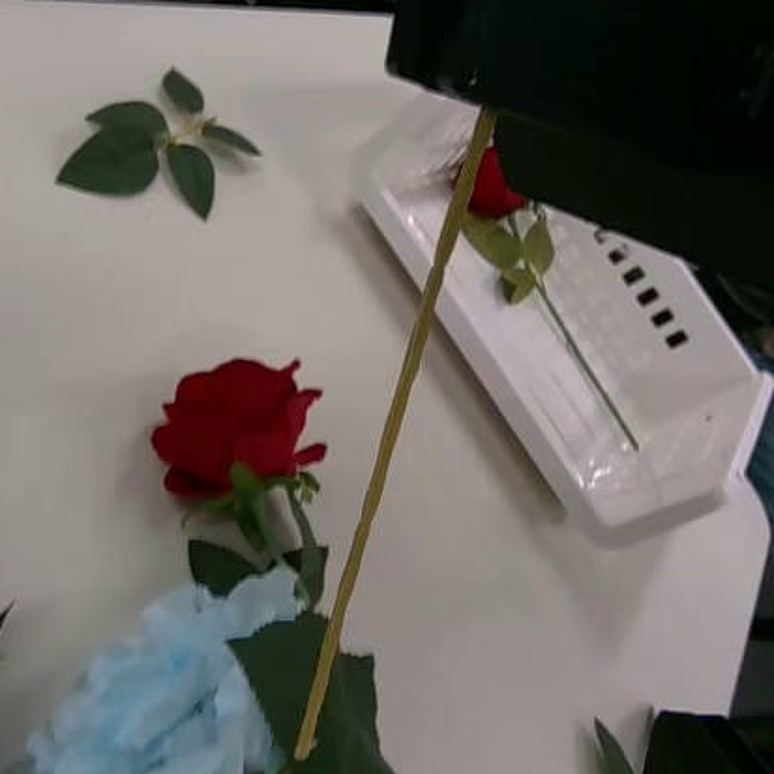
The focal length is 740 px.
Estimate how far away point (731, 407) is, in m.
0.651
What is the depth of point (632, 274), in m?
0.717
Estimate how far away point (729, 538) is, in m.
0.750
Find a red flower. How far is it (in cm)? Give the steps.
Location: (263, 418)
Edge pixels: (154, 449), (311, 404)
Apparent size = √((311 - 154)² + (449 - 404)²) = 163 px
Physical size ≈ 8.2 cm
Depth = focal length × physical size / apparent size = 740 × 8.2 / 163 = 37.2 cm
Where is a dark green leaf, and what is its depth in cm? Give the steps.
Location: (193, 173)
Edge pixels: (182, 145), (209, 213)
Apparent size = √((209 - 182)² + (213 - 145)²) = 73 px
Physical size ≈ 5.2 cm
Depth = focal length × physical size / apparent size = 740 × 5.2 / 73 = 52.7 cm
